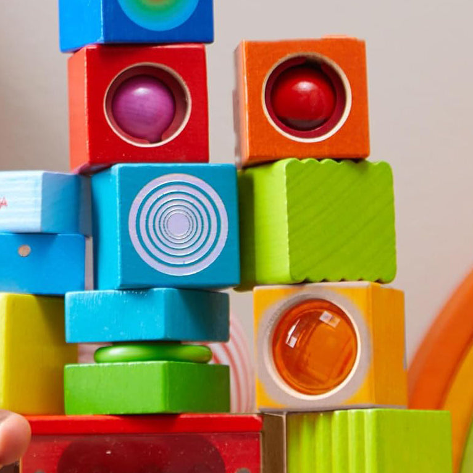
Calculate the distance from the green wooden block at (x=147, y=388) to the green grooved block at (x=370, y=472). 7.4 centimeters
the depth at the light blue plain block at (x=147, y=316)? 57.2 centimeters
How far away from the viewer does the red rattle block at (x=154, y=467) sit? 58.0 centimeters
